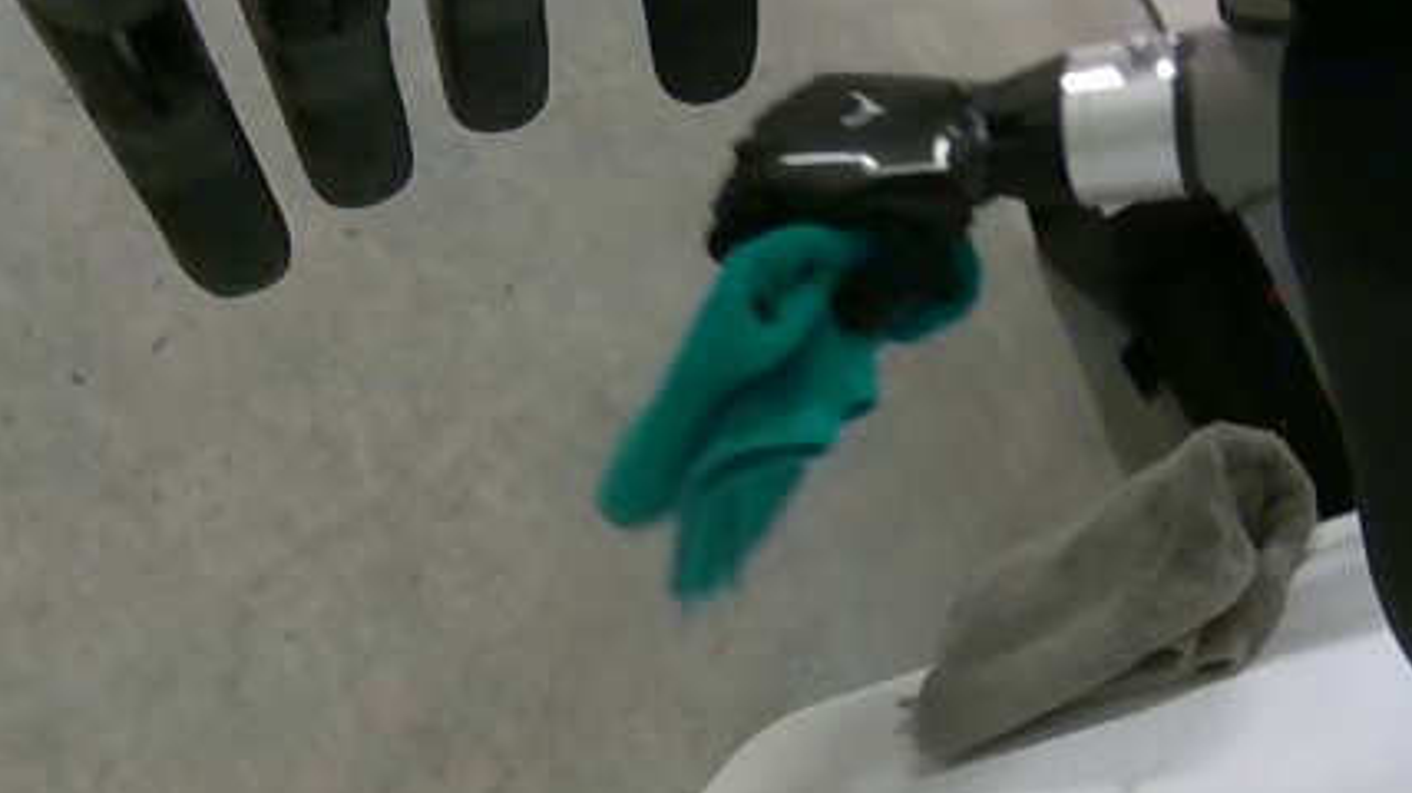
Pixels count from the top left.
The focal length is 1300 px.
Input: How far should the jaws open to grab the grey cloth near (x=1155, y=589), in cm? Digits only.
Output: 9.2
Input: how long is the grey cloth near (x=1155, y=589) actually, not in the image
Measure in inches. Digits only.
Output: 9.6
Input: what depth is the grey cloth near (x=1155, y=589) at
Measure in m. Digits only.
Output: 0.622
